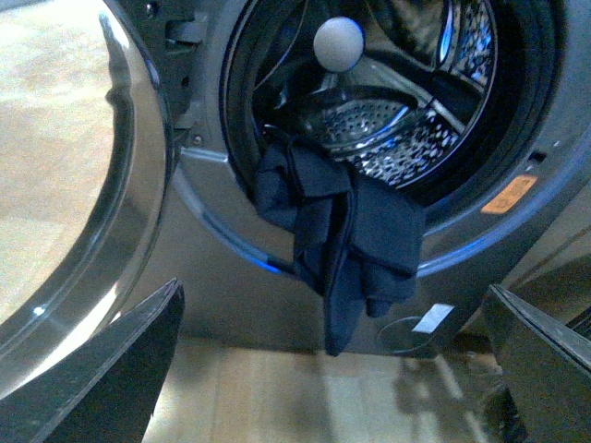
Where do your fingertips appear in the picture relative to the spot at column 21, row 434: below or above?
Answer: Above.
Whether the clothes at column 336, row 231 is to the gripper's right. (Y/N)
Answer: Y
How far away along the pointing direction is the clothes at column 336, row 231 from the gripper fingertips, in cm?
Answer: Roughly 28 cm.
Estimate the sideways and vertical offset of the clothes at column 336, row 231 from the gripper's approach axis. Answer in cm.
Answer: 4 cm to the right, then 15 cm down.
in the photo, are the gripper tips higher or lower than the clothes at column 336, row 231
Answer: Lower.
